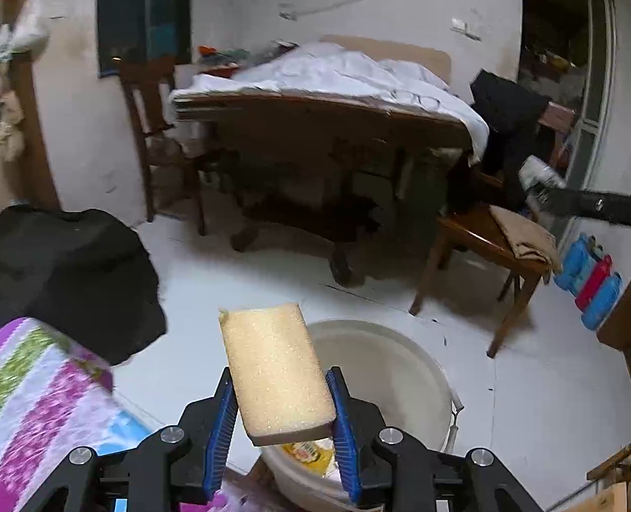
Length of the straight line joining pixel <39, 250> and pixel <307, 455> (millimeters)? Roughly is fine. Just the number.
1142
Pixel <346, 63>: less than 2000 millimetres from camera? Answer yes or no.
Yes.
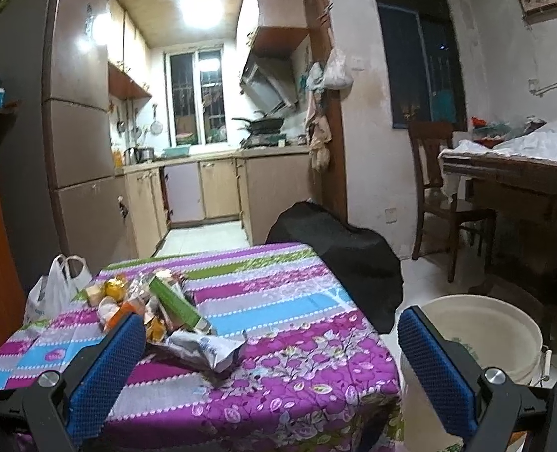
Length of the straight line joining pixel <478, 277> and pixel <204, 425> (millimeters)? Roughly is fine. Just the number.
1814
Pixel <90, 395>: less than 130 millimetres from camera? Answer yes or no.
Yes.
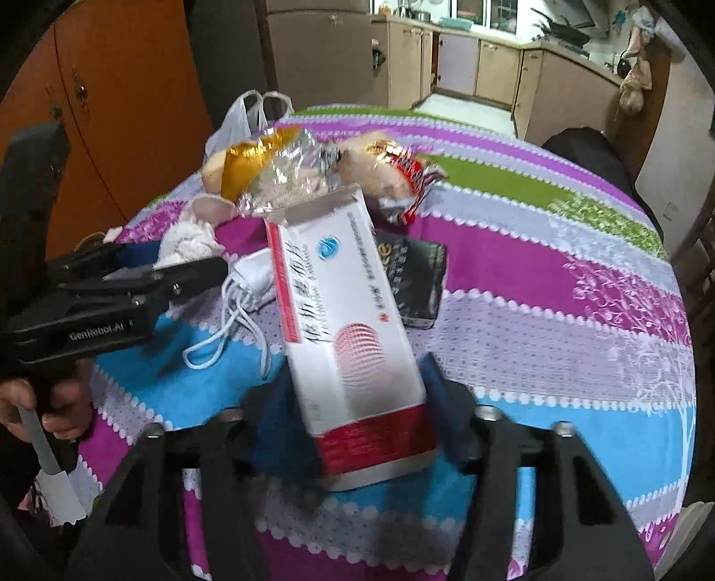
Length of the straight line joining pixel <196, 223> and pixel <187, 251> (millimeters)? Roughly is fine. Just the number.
27
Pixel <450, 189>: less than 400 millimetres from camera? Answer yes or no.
Yes.
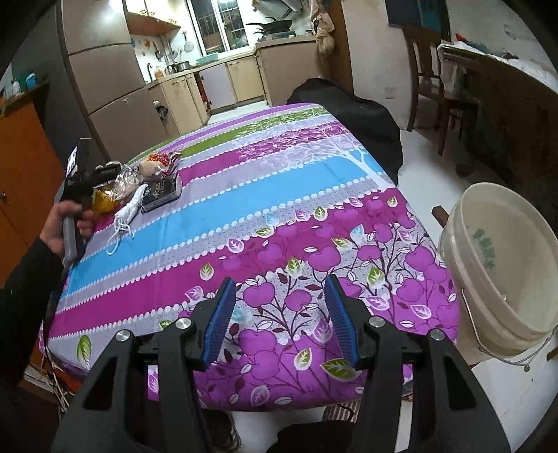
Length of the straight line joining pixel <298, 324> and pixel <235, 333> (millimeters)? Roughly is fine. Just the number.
47
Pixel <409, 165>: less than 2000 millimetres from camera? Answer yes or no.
Yes.
